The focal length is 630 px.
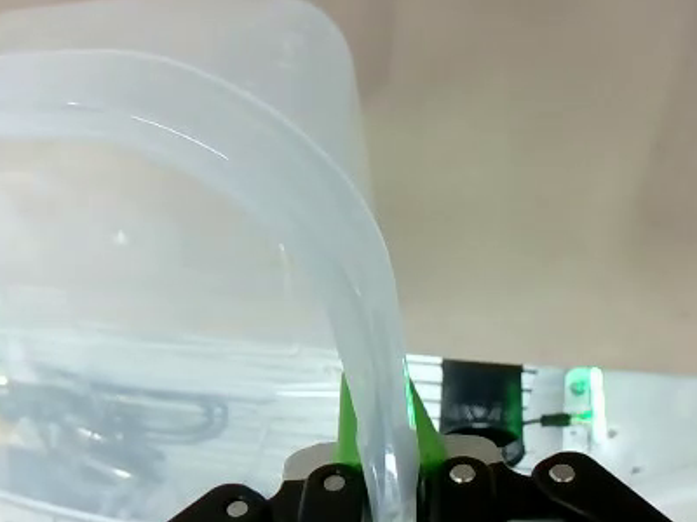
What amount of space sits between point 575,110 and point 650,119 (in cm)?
3.7

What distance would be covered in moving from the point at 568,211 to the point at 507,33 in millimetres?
98

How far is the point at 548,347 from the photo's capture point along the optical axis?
36.9cm

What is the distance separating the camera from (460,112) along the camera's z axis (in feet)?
0.916

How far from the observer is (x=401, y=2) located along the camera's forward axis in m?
0.250

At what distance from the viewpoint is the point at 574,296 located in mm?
339

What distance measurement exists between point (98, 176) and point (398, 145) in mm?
141

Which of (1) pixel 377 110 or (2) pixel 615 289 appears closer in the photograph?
(1) pixel 377 110

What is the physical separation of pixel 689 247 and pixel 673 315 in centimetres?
5.2

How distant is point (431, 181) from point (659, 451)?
314 mm

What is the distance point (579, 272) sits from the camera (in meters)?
0.327

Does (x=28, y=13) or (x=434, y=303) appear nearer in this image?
(x=28, y=13)

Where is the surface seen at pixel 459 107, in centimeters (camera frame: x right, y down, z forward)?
(5.0, -7.0, 27.8)

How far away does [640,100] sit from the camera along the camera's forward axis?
0.258 meters

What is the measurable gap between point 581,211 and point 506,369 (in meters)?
0.293

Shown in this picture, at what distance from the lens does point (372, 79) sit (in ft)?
0.903

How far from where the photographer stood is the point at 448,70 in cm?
26.7

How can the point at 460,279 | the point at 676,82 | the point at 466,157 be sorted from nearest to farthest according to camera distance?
the point at 676,82 → the point at 466,157 → the point at 460,279

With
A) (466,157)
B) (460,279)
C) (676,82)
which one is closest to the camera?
(676,82)

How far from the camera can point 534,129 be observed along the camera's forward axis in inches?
10.96

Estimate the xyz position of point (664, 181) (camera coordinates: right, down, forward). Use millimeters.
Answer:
(155, -39, 282)

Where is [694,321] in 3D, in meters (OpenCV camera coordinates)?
(0.205, 0.036, 0.337)

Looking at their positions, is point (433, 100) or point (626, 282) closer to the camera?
point (433, 100)
